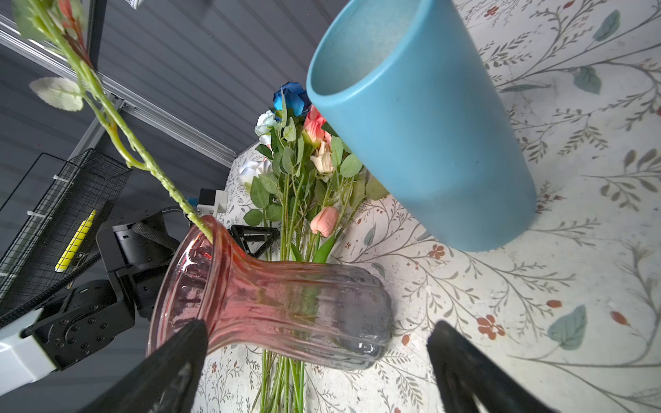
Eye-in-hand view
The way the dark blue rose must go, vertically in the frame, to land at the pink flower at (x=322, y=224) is down.
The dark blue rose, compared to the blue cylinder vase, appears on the left side in the image.
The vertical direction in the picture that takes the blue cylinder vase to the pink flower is down.
